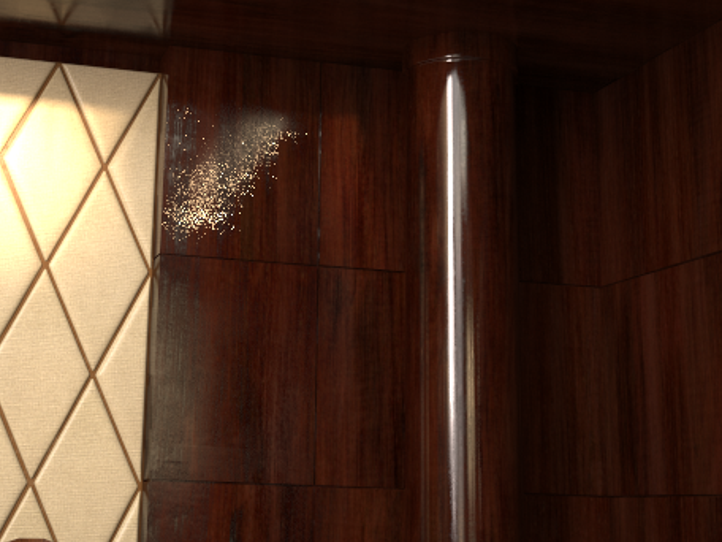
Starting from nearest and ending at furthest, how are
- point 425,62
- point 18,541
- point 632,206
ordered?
point 18,541 → point 425,62 → point 632,206

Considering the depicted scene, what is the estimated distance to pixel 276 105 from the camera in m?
4.05

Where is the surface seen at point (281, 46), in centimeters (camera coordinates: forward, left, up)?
(399, 23, 64)

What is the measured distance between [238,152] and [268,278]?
37cm

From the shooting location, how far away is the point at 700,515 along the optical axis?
3741mm

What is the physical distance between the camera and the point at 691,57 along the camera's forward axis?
3.88 metres

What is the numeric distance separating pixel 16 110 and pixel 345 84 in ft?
3.17

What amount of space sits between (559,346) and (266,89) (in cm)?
114

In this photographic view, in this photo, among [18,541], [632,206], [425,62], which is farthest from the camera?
[632,206]

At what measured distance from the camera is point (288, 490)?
12.8 feet

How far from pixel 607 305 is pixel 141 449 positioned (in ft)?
4.71

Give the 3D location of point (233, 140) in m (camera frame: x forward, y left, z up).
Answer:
(3.99, 0.36, 0.37)

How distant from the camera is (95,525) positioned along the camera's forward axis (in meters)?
3.79

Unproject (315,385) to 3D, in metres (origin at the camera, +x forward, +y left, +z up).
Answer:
(3.97, 0.13, -0.32)

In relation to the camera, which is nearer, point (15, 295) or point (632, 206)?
point (15, 295)

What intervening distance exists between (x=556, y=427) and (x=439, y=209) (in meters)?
0.80

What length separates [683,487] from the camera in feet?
12.6

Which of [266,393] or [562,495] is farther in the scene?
[562,495]

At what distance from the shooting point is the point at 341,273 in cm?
404

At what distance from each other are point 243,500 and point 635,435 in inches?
44.0

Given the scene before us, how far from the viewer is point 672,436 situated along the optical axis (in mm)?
3893

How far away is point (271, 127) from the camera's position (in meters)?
4.04

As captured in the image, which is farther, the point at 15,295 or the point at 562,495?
the point at 562,495
